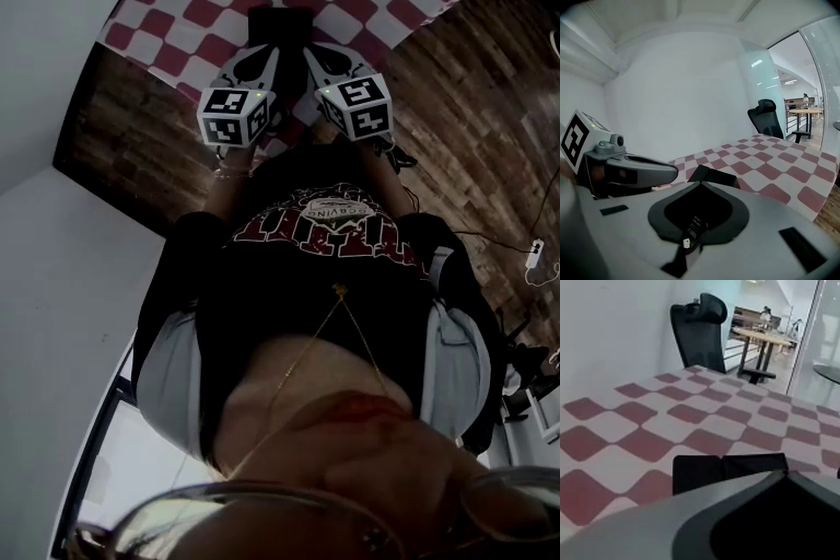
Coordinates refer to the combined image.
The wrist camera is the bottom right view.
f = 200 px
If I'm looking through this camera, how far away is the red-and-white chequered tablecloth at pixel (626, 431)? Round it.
40 centimeters

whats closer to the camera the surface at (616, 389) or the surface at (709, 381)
The surface at (616, 389)

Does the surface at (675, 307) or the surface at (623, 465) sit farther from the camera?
The surface at (675, 307)

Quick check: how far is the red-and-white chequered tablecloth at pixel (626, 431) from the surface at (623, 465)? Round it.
9 centimeters

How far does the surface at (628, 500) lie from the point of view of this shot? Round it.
27 centimeters

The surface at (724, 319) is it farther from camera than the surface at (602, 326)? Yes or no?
Yes

